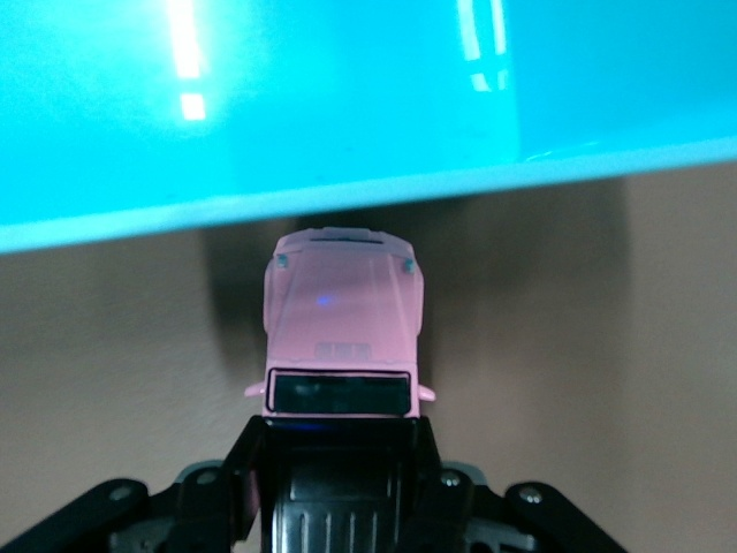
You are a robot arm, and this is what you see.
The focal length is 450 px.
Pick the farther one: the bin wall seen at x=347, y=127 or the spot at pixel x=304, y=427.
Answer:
bin wall seen at x=347, y=127
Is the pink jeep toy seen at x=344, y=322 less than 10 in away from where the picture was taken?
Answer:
Yes
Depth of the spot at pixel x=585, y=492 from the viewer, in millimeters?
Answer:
191
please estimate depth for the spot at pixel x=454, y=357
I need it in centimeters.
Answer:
18.1
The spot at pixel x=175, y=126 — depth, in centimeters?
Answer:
16.7
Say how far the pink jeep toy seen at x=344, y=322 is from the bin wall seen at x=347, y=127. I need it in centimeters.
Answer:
7.9
